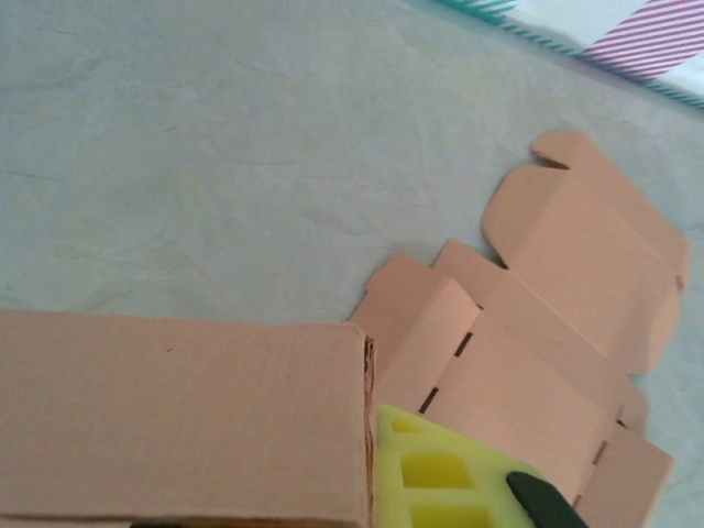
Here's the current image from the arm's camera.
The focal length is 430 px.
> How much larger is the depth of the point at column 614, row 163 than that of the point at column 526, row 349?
6.9cm
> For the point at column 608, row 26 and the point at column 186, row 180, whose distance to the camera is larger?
The point at column 608, row 26
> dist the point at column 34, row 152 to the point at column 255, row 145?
12.7cm
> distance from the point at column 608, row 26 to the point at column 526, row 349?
28.7cm
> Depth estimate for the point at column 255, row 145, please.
28.7cm
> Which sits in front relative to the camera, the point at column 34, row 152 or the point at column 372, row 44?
The point at column 34, row 152
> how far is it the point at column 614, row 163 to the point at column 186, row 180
36.1cm
